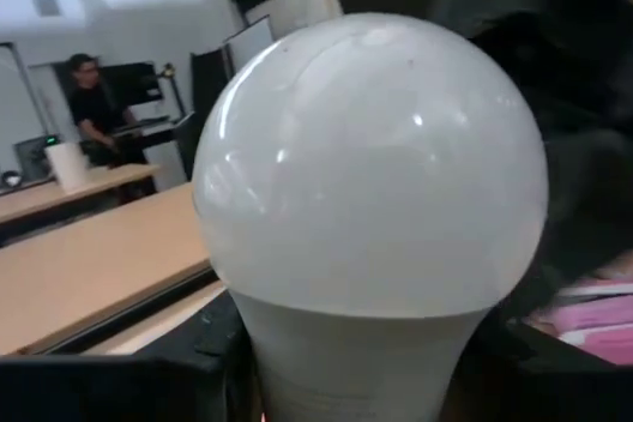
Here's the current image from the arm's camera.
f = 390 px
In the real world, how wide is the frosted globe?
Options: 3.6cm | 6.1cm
6.1cm
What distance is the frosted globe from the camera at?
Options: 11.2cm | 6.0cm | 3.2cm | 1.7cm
6.0cm
